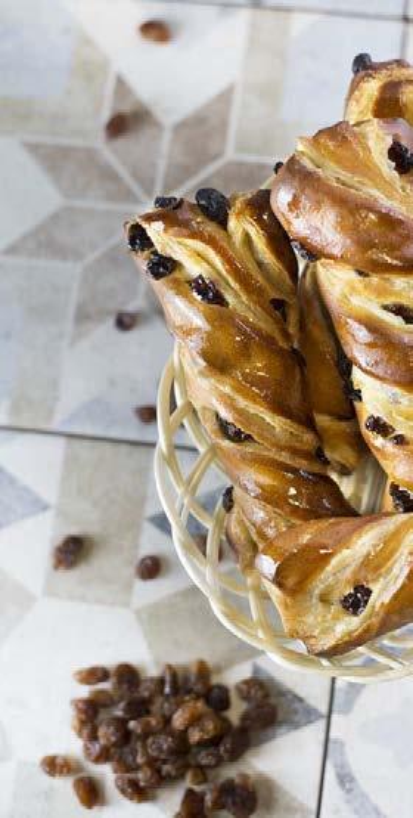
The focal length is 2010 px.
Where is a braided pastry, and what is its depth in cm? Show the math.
Pixel: (242, 353)
Opposite edges: (198, 194), (289, 524)
Apparent size = sqrt((289 - 198)^2 + (524 - 194)^2) = 342 px
True size: about 12.5 cm
Depth = focal length * true size / apparent size = 2010 * 12.5 / 342 = 73.5 cm
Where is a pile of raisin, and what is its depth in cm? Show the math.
Pixel: (165, 734)
Opposite edges: (74, 728), (269, 725)
Apparent size = sqrt((269 - 74)^2 + (728 - 725)^2) = 195 px
True size: about 8.0 cm
Depth = focal length * true size / apparent size = 2010 * 8.0 / 195 = 82.5 cm
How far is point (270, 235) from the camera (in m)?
0.737
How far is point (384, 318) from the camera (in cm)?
71.5
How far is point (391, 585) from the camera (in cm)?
69.9
